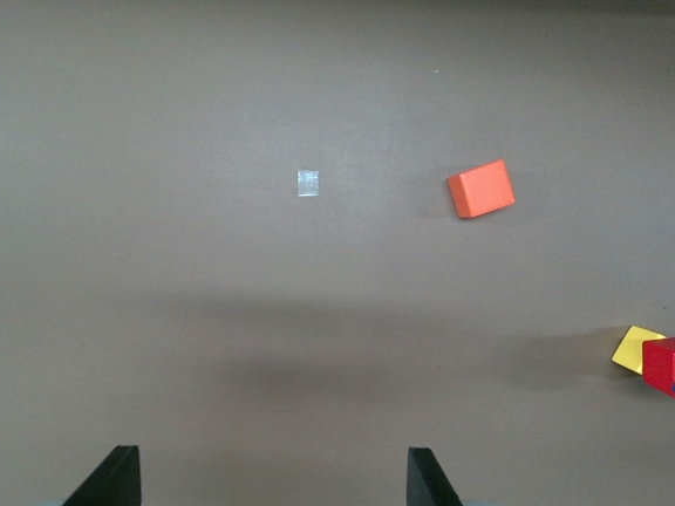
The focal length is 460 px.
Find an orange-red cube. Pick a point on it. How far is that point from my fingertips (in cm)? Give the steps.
Where the fingertips would meet: pixel (275, 457), depth ≈ 16.4 cm
Orange-red cube: pixel (478, 189), depth ≈ 48.4 cm
Ahead = object depth - fingertip depth = 48.4 - 16.4 = 32.0 cm
Right of the fingertips ≈ 19.8 cm
Down from the fingertips ≈ -16.6 cm
Straight-line distance = sqrt(ahead^2 + right^2 + down^2) = sqrt(32.0^2 + 19.8^2 + (-16.6)^2) = 41.1 cm
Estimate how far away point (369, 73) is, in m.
0.520
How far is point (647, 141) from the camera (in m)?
0.520
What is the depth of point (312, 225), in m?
0.548
